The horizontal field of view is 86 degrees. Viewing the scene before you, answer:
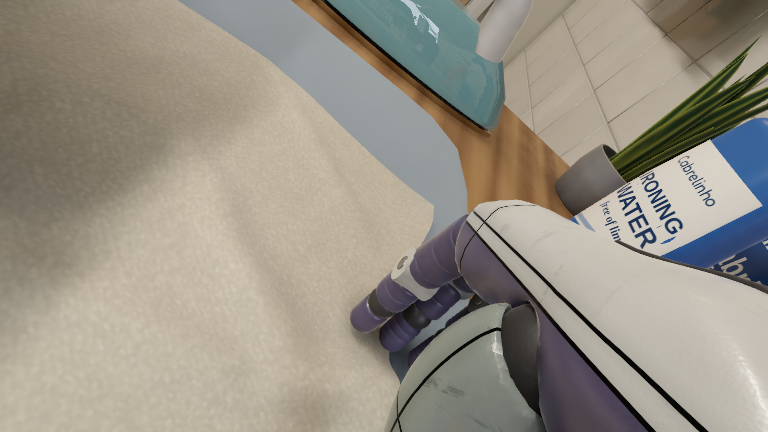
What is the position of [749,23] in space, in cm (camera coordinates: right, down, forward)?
(56.0, -29.5, 63.4)

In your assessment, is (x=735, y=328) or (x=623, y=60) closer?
(x=735, y=328)

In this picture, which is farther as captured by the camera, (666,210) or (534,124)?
(534,124)

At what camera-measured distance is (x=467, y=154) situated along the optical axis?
1.346ft

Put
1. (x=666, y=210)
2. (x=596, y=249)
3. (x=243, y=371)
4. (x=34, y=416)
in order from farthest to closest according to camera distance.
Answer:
1. (x=666, y=210)
2. (x=243, y=371)
3. (x=34, y=416)
4. (x=596, y=249)

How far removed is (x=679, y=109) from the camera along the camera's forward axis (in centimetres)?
43.8

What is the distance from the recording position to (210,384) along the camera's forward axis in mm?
140

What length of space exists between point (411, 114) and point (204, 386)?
268 mm

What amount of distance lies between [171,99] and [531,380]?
197 millimetres

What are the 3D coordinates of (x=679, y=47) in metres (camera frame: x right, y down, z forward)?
(0.529, -0.302, 0.742)

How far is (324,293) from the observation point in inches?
7.57

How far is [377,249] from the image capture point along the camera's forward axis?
229 mm

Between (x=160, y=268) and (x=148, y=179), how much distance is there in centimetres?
4.0

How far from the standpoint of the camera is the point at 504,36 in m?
0.387

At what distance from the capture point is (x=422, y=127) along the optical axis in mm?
349

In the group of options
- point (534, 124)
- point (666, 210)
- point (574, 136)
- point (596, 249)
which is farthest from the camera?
point (534, 124)

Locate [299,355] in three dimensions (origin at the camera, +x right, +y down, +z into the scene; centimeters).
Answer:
(-3.2, 5.4, 15.9)

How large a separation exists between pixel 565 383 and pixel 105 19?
0.243 m

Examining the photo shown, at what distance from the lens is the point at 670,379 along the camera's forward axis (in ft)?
0.172

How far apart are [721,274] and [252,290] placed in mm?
145

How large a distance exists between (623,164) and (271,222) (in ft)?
1.410

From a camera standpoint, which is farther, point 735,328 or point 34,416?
point 34,416

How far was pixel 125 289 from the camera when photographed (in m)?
0.140
